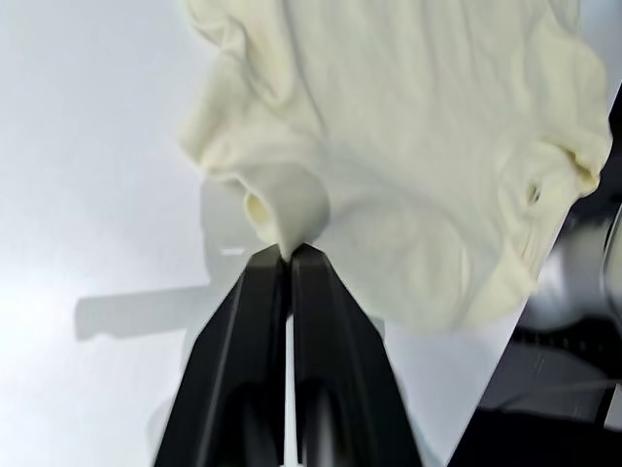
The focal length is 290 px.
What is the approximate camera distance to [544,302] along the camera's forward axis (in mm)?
293

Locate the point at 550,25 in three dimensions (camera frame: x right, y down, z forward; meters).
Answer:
(0.228, -0.209, 0.273)

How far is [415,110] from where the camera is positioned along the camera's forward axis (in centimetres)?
20.2

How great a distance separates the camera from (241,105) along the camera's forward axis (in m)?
0.14

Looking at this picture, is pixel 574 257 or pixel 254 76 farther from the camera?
pixel 574 257

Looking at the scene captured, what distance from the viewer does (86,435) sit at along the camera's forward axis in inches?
4.24

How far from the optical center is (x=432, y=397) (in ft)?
0.61

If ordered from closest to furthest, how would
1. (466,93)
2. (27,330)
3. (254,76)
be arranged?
(27,330), (254,76), (466,93)

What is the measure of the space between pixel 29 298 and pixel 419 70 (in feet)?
0.81

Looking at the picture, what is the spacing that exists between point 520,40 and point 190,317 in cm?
34.7

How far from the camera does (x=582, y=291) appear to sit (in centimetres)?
26.6

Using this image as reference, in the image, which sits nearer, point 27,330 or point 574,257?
point 27,330

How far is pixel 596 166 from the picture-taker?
0.25 meters

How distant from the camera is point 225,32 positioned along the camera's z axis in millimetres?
139

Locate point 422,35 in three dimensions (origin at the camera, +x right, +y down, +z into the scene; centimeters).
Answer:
(7.8, -14.7, 20.5)

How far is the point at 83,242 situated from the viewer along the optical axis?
112 millimetres

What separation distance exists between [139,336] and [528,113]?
0.33 metres

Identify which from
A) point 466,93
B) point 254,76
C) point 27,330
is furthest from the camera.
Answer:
point 466,93

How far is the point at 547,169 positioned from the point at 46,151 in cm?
32.5

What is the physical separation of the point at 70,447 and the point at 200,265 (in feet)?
0.26

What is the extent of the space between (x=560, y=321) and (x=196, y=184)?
1.173 feet

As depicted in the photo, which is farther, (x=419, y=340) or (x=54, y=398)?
(x=419, y=340)

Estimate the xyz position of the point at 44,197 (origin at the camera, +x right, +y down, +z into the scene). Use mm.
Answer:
(-98, -18, 108)
